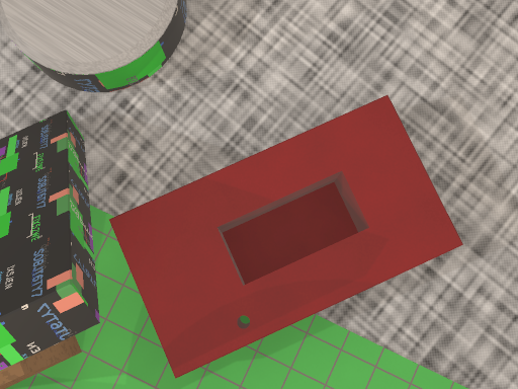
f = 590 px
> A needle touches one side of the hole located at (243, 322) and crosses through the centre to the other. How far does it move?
About 0.005 meters
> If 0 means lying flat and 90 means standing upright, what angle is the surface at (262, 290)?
About 0°
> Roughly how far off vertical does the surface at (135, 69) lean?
About 0°
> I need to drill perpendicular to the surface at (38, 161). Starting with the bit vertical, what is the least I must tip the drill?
About 48°
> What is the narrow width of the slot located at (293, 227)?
About 0.027 meters
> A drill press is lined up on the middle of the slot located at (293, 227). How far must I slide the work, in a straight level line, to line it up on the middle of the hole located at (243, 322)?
About 0.045 meters
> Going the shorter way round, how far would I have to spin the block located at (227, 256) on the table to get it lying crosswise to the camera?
About 24°
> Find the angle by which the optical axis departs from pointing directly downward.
About 8°
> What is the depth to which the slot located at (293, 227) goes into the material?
About 0.029 meters
